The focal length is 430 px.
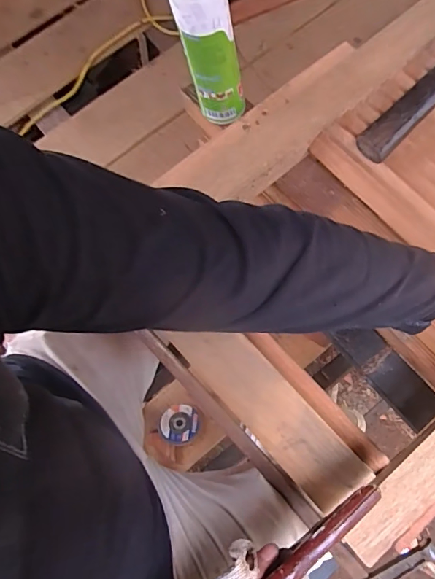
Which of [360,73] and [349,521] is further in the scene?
[360,73]

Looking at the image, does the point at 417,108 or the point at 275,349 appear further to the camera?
the point at 417,108

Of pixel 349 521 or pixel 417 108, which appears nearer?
pixel 349 521

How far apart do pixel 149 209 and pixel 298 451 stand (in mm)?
308

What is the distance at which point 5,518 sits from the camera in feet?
0.685

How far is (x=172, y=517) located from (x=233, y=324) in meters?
0.294

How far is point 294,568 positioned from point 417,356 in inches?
13.82

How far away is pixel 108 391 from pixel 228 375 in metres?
0.160

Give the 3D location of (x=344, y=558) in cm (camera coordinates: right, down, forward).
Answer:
(14.8, 32.1, 43.8)

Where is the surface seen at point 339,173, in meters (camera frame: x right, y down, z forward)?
(0.173, -0.148, 0.604)

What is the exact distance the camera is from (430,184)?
1.857 feet

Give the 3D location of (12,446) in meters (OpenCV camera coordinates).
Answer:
(-0.100, 0.084, 0.232)

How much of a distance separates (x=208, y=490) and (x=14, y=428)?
13.74 inches

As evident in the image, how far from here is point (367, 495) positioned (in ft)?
1.049

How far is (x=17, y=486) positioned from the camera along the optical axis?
222mm

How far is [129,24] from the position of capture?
1461mm

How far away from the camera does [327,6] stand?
1.389 metres

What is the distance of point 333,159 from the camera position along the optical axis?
0.606 meters

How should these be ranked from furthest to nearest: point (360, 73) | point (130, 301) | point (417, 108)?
point (360, 73) → point (417, 108) → point (130, 301)

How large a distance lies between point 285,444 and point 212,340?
15.1cm

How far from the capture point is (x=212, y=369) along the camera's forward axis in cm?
50.4

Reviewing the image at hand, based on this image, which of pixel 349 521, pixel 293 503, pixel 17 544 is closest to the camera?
pixel 17 544

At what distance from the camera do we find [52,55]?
1.480m
